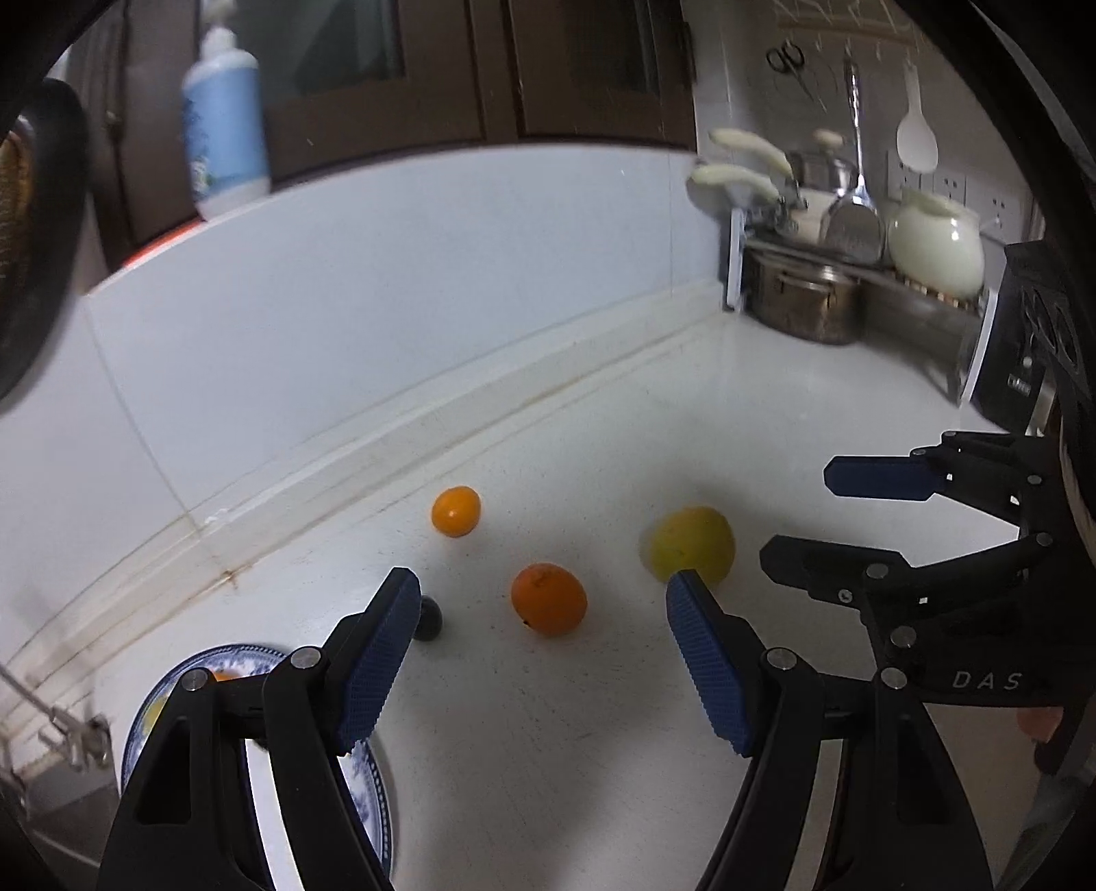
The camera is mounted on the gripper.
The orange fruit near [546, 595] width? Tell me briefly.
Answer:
Close to 0.04 metres.
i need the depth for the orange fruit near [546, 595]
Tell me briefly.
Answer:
0.20 metres.
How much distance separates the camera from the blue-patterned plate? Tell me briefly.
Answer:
Close to 0.20 metres.
